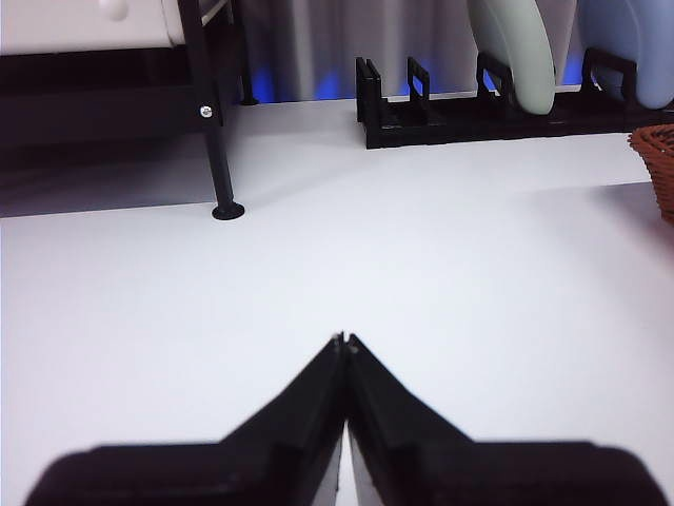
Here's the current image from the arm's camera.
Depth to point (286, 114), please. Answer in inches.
It's about 27 inches away.
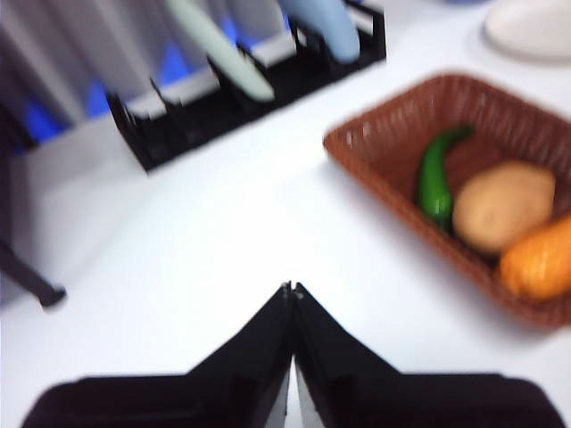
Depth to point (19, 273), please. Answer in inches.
It's about 16 inches away.
